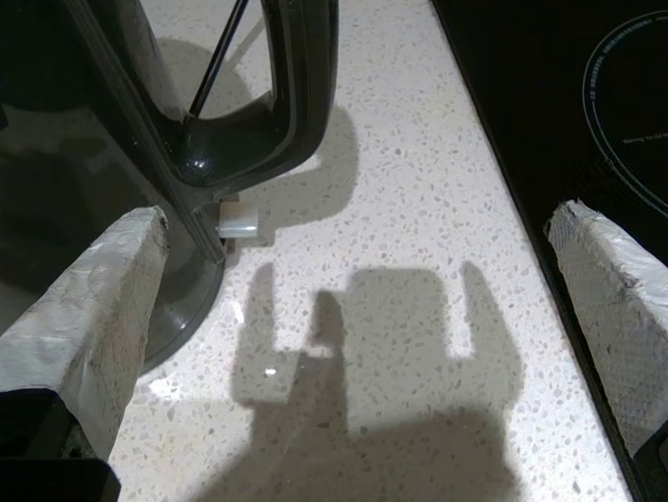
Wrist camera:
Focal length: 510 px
The spot at (115, 81) — depth?
120 mm
Estimate how far from the lens the spot at (472, 320) is.
262 mm
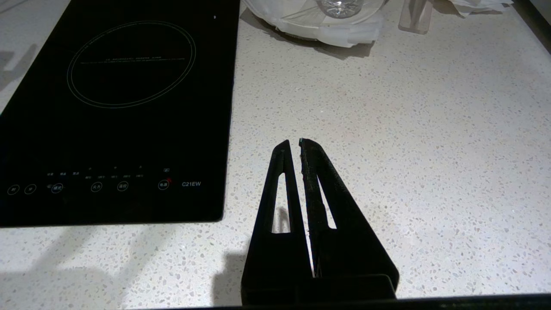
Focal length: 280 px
The spot at (499, 258) — depth?
258 mm
Estimate how far from the lens the spot at (255, 168) is.
310 mm
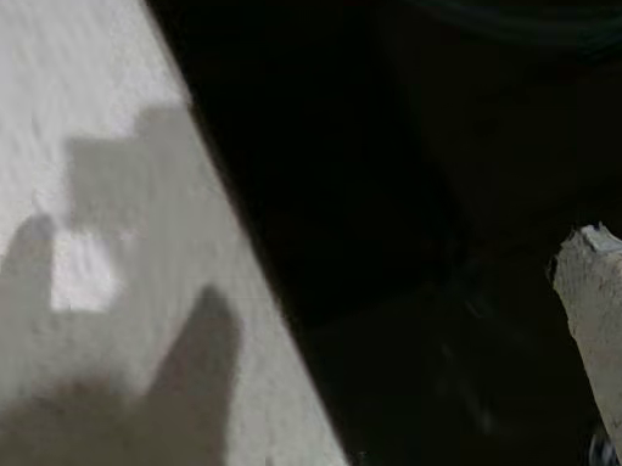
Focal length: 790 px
The spot at (286, 377) — depth?
230 mm
Estimate how far from the lens the spot at (447, 18) is.
278 mm
